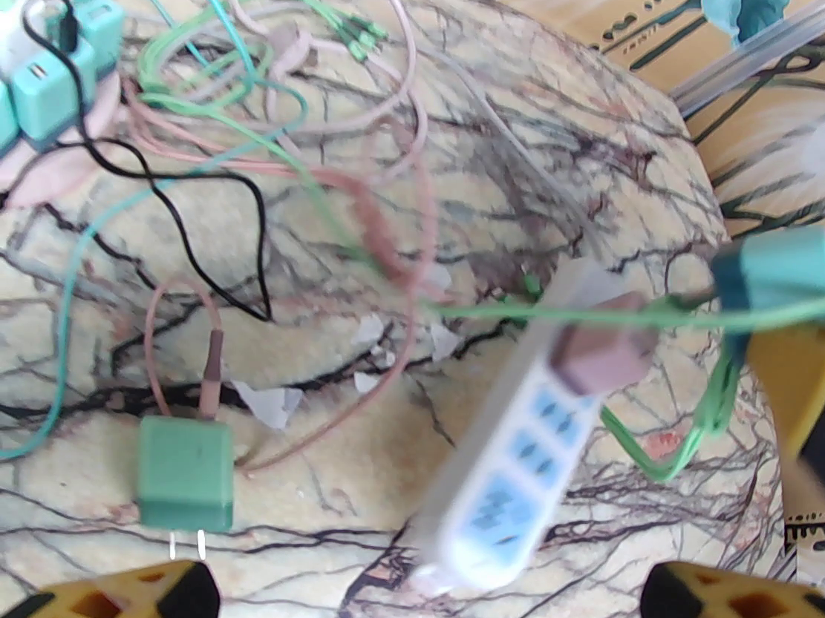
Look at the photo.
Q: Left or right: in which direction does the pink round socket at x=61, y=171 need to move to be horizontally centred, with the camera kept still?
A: Right.
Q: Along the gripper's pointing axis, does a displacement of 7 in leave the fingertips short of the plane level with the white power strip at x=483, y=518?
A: Nope.
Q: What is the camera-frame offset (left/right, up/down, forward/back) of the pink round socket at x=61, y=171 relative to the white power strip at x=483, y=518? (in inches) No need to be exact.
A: 8 in left / 6 in up / 1 in back.
